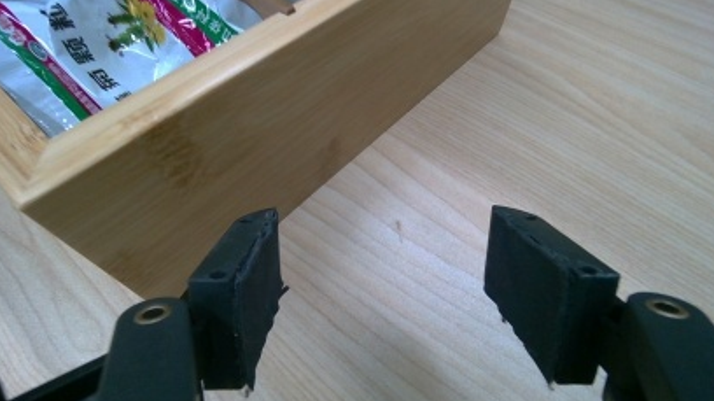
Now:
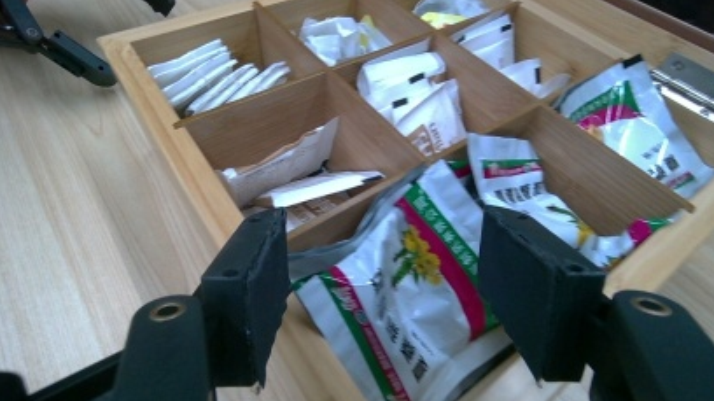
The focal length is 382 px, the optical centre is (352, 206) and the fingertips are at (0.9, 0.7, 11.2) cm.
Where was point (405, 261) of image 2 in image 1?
[131, 28]
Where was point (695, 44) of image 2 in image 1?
out of view
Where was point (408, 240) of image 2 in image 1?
[132, 6]
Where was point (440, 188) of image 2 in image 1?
out of view
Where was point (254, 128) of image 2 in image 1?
out of view
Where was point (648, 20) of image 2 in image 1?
out of view
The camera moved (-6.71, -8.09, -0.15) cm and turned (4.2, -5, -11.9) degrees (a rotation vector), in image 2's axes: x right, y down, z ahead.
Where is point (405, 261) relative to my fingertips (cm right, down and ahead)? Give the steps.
In image 1: (131, 28)
Lens distortion: small
With the camera's turn undone = (131, 28) rotated by (-4.2, 5, 11.9) degrees = (215, 32)
Parallax in y = 32 - 261 = -229 px
Pixels from centre = 32 - 206 = -174 px
Depth = (focal length * move down - pixels from centre * move ahead) / parallax = (382 * (-8.09) - (-174) * (-0.15)) / (-229) = (-3090.38 - 26.1) / (-229) = -3116.48 / (-229) = 13.6 cm
Right of the camera = (x - centre x) * depth / focal length = (405 - 352) * 13.6 / 382 = 1.9 cm
Down from the camera = (y - centre y) * depth / focal length = (261 - 206) * 13.6 / 382 = 2.0 cm
Offset = (right, down, depth) - fingertips = (1.9, 2.0, 13.6) - (0.9, 0.7, 11.2) = (1.0, 1.3, 2.4) cm
Would the fingertips close on that exact spot? no
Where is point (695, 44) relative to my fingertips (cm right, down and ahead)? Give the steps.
In image 1: out of view, so can't triangulate
Estimated depth ≈ 18.8 cm
Right of the camera = (x - centre x) * depth / focal length = (695 - 352) * 18.8 / 382 = 16.9 cm
Down from the camera = (y - centre y) * depth / focal length = (44 - 206) * 18.8 / 382 = -8.0 cm
Offset = (right, down, depth) - fingertips = (16.9, -8.0, 18.8) - (0.9, 0.7, 11.2) = (16.0, -8.7, 7.6) cm
Would the fingertips close on that exact spot? no
